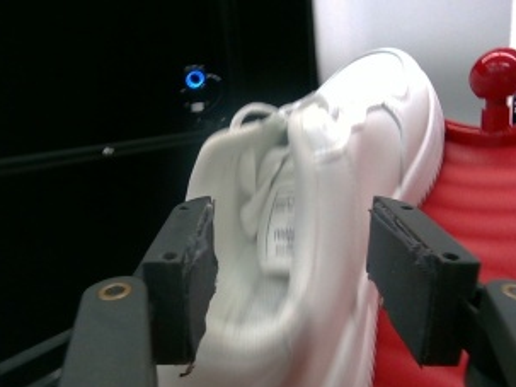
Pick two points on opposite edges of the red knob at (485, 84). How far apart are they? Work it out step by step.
Actual size ~ 2.7 cm
Edges: (468, 77), (512, 95)
Apparent size = sqrt((512 - 468)**2 + (95 - 77)**2) = 48 px
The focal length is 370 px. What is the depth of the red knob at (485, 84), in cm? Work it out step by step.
Distance from the camera = focal length * actual size / apparent size = 370 * 2.7 / 48 = 20.8 cm
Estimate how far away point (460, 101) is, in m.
1.380
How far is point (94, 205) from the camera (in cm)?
111.5
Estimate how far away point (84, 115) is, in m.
1.073
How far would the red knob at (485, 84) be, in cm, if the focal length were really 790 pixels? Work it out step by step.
Distance from the camera = focal length * actual size / apparent size = 790 * 2.7 / 48 = 44.4 cm
